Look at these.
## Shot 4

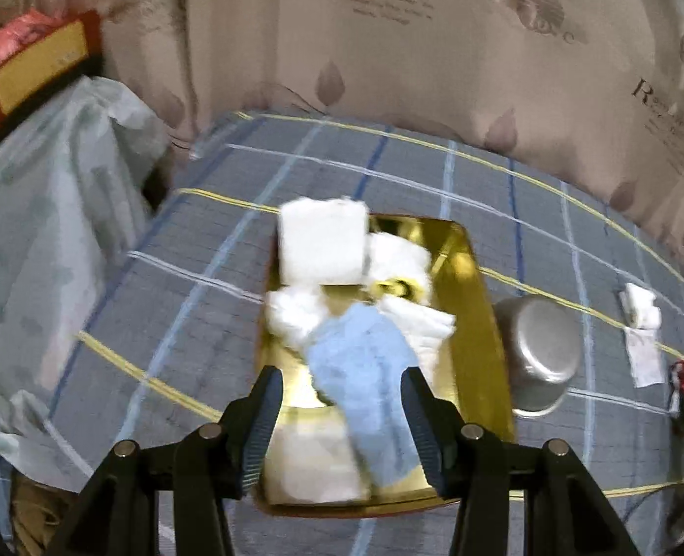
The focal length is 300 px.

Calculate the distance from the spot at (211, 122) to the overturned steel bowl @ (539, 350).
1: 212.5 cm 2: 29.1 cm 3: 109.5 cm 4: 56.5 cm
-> 4
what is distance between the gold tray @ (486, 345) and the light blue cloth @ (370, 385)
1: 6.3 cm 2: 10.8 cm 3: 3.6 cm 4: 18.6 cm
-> 2
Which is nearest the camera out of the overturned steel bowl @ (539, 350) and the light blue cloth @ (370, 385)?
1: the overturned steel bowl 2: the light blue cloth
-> 2
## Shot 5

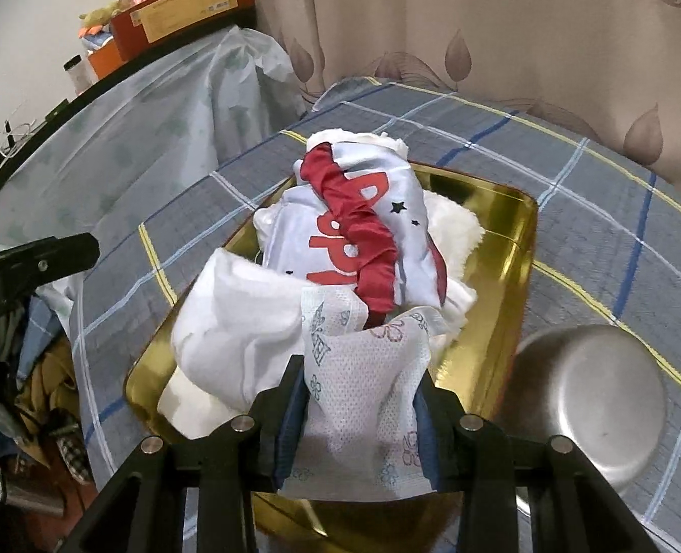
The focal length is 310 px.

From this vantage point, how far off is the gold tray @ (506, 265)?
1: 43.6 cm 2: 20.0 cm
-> 2
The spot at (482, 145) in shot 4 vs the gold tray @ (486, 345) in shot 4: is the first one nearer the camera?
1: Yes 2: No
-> 2
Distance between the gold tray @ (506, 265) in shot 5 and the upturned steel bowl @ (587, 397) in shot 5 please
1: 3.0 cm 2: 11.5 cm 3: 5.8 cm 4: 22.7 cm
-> 2
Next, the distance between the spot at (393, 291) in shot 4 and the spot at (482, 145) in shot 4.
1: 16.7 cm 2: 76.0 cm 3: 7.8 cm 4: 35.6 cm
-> 4
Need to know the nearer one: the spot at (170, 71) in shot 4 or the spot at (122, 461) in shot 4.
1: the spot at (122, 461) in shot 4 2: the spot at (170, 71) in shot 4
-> 1
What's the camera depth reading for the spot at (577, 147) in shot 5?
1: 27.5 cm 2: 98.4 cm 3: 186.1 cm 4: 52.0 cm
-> 1
